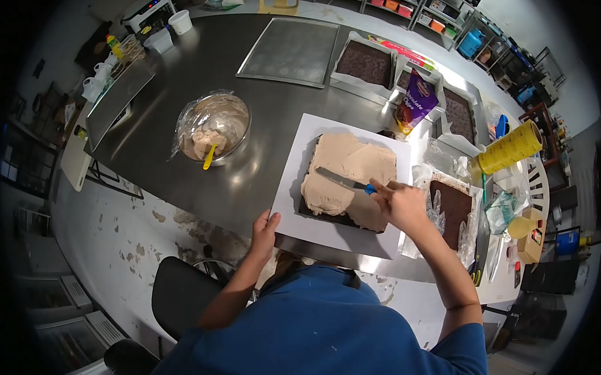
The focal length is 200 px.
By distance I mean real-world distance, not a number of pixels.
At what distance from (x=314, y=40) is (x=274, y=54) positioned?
0.19m

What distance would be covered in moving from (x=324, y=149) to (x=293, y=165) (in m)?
0.08

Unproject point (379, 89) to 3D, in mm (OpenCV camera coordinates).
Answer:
(247, -310, 540)

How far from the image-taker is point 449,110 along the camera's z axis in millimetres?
600

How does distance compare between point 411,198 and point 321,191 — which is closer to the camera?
point 411,198

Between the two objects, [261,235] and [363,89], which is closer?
[261,235]

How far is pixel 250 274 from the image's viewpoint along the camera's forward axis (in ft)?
1.18

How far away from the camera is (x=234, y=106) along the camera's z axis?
52.9 cm

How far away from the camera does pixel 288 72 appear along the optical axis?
2.087 feet

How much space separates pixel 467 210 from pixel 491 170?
0.781 ft

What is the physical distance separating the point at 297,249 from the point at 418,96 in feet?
1.94

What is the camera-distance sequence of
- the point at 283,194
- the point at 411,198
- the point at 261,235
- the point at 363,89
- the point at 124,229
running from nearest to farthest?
1. the point at 411,198
2. the point at 261,235
3. the point at 283,194
4. the point at 363,89
5. the point at 124,229

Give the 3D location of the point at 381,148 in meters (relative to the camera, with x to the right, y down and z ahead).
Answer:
(0.189, -0.092, 0.431)

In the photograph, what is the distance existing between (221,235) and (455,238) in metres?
1.29

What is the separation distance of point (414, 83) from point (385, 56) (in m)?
0.31

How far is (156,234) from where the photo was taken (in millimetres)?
1232

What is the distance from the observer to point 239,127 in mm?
577

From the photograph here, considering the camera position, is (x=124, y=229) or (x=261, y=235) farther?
(x=124, y=229)

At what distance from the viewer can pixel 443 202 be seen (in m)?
0.51

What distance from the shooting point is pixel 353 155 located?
422 mm

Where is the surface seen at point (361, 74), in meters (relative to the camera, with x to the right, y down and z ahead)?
(0.220, -0.411, 0.615)

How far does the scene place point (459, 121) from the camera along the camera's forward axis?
585 mm

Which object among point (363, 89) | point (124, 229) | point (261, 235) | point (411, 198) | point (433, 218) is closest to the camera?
point (411, 198)
